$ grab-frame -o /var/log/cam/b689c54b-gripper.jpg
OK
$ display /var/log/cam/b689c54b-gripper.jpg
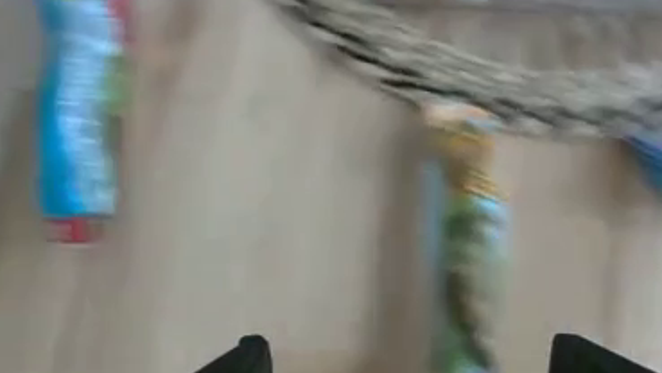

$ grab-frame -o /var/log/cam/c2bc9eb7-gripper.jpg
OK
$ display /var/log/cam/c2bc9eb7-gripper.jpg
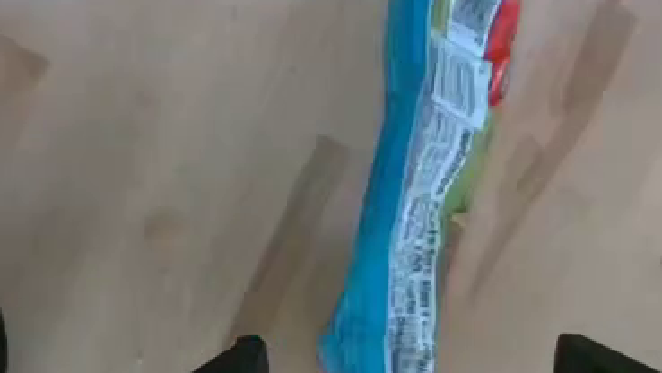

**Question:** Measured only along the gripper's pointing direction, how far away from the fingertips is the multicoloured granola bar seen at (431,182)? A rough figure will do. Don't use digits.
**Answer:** forty-two millimetres

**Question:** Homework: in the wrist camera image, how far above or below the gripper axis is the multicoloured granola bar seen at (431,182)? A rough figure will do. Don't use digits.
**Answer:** twenty-five millimetres up

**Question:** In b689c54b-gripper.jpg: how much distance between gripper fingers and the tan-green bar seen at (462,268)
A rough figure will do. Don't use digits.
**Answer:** one hundred thirty-three millimetres

